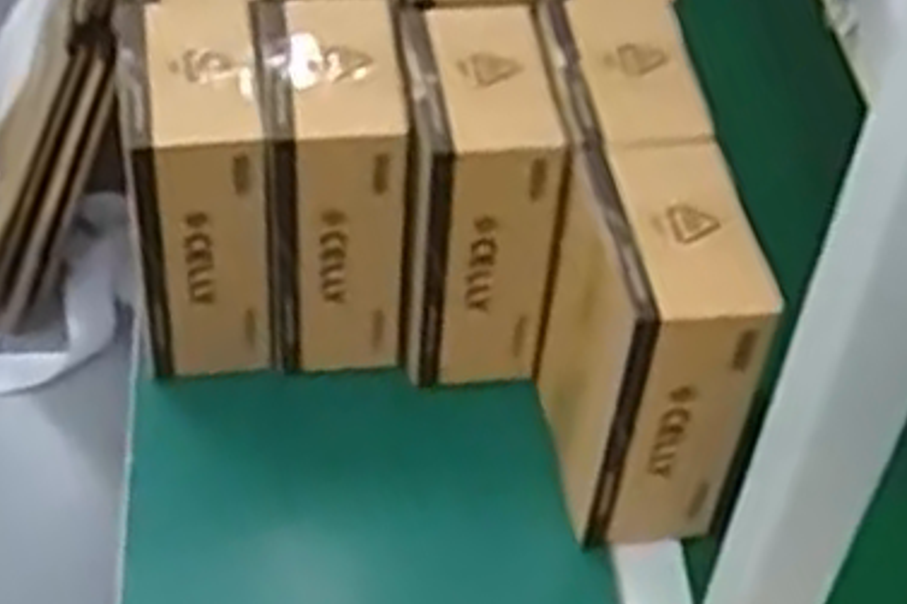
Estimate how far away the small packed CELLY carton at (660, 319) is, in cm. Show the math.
Endpoints: (696, 141), (625, 544)
True size ≈ 24.2 cm
Apparent size = sqrt((696 - 625)^2 + (544 - 141)^2) = 409 px
Focal length ≈ 1550 px
Depth = focal length * true size / apparent size = 1550 * 24.2 / 409 = 91.7 cm
